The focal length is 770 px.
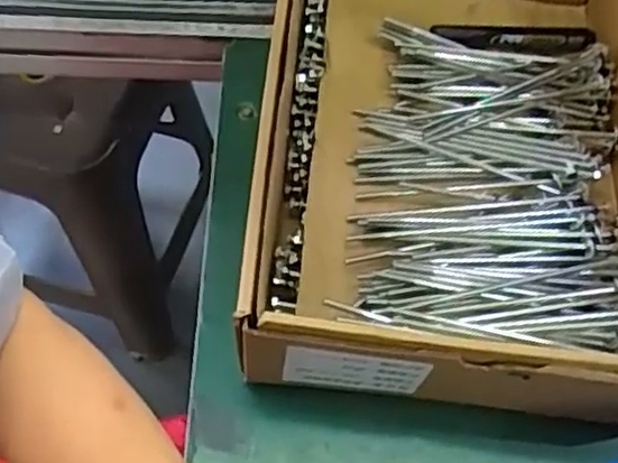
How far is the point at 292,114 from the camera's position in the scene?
1.863 feet

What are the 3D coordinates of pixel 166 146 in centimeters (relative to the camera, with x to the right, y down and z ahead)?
(-24.8, -14.8, 132.6)

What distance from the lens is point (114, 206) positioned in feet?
3.624

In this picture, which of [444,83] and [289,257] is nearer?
[289,257]

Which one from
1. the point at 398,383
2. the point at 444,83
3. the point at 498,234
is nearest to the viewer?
the point at 398,383

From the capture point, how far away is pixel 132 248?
3.806ft

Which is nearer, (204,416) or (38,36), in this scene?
(204,416)

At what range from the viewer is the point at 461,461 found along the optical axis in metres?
0.484

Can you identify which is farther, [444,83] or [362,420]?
[444,83]

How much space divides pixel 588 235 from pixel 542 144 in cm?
7.6

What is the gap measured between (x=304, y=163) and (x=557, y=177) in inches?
6.81

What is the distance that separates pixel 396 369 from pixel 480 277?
0.295 ft

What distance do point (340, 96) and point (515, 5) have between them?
193 mm

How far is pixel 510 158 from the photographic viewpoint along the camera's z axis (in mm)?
542

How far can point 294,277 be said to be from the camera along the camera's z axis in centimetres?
49.2

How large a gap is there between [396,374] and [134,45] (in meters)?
0.380

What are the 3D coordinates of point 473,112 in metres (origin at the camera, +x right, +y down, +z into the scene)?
(0.117, -0.085, 0.553)

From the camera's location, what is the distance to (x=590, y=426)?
487mm

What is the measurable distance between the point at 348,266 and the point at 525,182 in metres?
0.143

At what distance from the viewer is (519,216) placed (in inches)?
20.29

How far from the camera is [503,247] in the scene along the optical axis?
50.2 cm

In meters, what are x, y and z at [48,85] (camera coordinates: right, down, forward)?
(-0.321, -0.180, 0.934)

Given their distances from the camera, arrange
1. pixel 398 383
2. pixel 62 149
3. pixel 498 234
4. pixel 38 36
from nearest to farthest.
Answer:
pixel 398 383
pixel 498 234
pixel 38 36
pixel 62 149
